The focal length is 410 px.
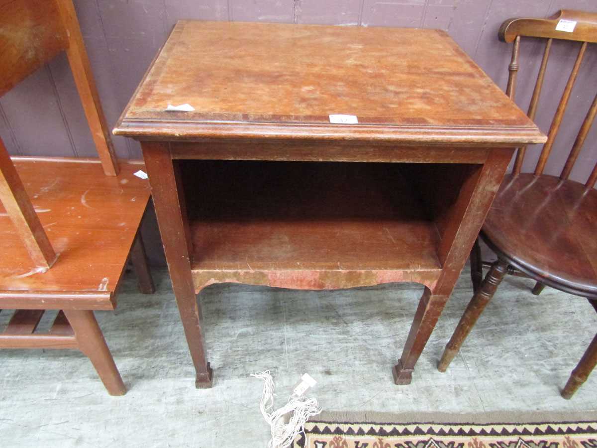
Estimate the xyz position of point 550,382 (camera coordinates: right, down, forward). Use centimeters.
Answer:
(75, 47, 122)

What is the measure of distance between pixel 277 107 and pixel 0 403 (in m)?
1.11

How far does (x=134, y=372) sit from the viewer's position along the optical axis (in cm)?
118

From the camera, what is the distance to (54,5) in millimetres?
867

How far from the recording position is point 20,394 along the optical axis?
1115 millimetres

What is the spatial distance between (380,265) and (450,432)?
578mm

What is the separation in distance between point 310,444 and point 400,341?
44 cm

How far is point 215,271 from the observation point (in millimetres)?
839

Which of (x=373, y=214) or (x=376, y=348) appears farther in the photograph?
(x=376, y=348)

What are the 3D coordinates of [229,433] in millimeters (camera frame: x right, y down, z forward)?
(-181, 550, 1066)

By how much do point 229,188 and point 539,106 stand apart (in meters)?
0.95

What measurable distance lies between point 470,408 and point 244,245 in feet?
2.66

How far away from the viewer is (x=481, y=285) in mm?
1017

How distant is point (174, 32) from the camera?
0.91 metres

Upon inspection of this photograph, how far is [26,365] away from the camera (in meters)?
1.18

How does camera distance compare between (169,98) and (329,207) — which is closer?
(169,98)

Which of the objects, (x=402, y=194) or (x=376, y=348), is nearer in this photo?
(x=402, y=194)

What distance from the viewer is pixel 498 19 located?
3.46 feet

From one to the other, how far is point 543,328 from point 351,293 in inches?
25.5

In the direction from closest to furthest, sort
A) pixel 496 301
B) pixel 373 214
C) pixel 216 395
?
pixel 373 214 < pixel 216 395 < pixel 496 301

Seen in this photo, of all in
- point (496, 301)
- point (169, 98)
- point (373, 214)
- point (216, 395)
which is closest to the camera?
point (169, 98)

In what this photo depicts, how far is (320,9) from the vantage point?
3.35 feet

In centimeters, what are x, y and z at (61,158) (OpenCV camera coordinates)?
(-69, -19, 118)
